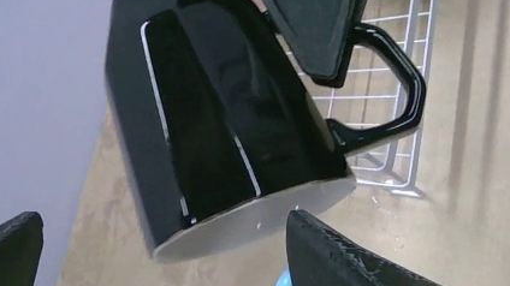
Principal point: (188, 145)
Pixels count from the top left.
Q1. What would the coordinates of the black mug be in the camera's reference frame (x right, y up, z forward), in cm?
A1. 1.3, -0.1, 15.2

